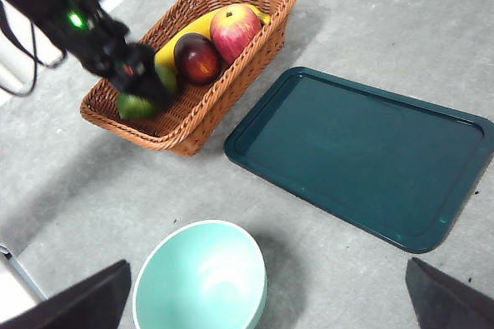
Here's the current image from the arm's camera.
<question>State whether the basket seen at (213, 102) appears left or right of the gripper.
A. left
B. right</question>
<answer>A</answer>
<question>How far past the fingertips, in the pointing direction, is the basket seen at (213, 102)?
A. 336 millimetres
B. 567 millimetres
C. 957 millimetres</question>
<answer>A</answer>
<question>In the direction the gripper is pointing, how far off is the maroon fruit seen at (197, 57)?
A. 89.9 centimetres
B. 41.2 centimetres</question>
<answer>B</answer>
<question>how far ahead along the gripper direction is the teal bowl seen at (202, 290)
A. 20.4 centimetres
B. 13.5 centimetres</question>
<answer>A</answer>
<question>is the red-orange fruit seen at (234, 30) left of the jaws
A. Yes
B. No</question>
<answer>A</answer>
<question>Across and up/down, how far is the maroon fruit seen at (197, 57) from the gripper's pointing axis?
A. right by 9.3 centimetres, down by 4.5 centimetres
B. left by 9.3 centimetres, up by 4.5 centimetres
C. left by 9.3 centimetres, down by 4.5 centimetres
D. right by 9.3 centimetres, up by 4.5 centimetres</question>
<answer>B</answer>
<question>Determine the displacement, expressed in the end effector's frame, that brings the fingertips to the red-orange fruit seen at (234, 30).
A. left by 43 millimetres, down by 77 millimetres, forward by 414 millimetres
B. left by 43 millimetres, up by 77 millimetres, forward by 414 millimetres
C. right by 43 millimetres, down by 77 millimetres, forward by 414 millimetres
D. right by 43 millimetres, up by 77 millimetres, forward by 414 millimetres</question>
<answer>B</answer>
